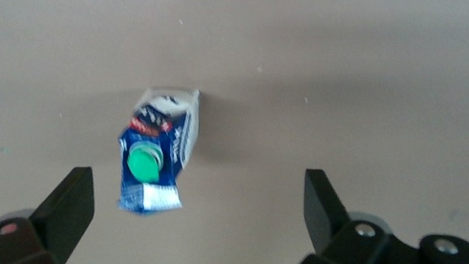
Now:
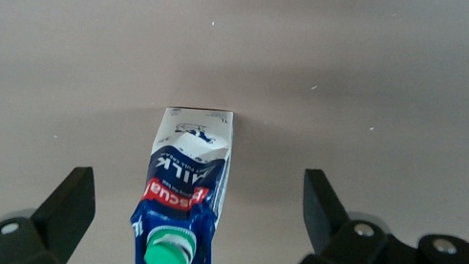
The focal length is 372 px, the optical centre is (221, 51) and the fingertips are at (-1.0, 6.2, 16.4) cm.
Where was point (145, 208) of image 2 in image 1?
[128, 132]
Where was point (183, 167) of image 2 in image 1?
[156, 115]
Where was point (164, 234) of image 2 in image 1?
[141, 146]
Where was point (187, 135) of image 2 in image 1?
[160, 98]
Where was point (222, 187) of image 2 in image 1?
[186, 136]
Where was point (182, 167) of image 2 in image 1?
[156, 117]
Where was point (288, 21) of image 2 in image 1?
[238, 19]
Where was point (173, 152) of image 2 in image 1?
[149, 107]
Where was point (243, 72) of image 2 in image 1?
[205, 59]
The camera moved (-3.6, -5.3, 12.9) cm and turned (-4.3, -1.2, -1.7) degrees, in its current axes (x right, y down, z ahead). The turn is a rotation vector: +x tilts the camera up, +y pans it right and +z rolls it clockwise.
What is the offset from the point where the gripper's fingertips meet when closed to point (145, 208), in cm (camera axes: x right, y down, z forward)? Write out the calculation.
Same point in image 1: (128, 132)
Lens distortion: small
Corrected for the turn = (128, 132) rotated by (4.3, 1.2, 1.7) degrees = (135, 100)
Shift in y = 100 - 208 = -108 px
Pixels from centre = 100 - 51 = 49 px
Depth = (focal length × move down - pixels from centre × move ahead) / shift = (372 × (-5.3) - 49 × 12.9) / (-108) = (-1971.6 - 632.1) / (-108) = -2603.7 / (-108) = 24.1 cm
Right of the camera = (x - centre x) × depth / focal length = (145 - 221) × 24.1 / 372 = -4.9 cm
Down from the camera = (y - centre y) × depth / focal length = (208 - 51) × 24.1 / 372 = 10.2 cm
From the fingertips = (right, down, depth) - fingertips = (-4.9, 10.2, 24.1) - (-1.0, 6.2, 16.4) = (-3.9, 4.0, 7.7) cm
Is that point where the fingertips would close? no
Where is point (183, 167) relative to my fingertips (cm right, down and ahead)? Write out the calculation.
Same point in image 1: (156, 115)
Lens distortion: small
Corrected for the turn = (156, 115) rotated by (4.3, 1.2, 1.7) degrees = (163, 85)
Shift in y = 85 - 167 = -82 px
Pixels from centre = 85 - 51 = 34 px
Depth = (focal length × move down - pixels from centre × move ahead) / shift = (372 × (-5.3) - 34 × 12.9) / (-82) = (-1971.6 - 438.6) / (-82) = -2410.2 / (-82) = 29.4 cm
Right of the camera = (x - centre x) × depth / focal length = (183 - 221) × 29.4 / 372 = -3.0 cm
Down from the camera = (y - centre y) × depth / focal length = (167 - 51) × 29.4 / 372 = 9.2 cm
From the fingertips = (right, down, depth) - fingertips = (-3.0, 9.2, 29.4) - (-1.0, 6.2, 16.4) = (-2.0, 3.0, 13.0) cm
Is that point where the fingertips would close? no
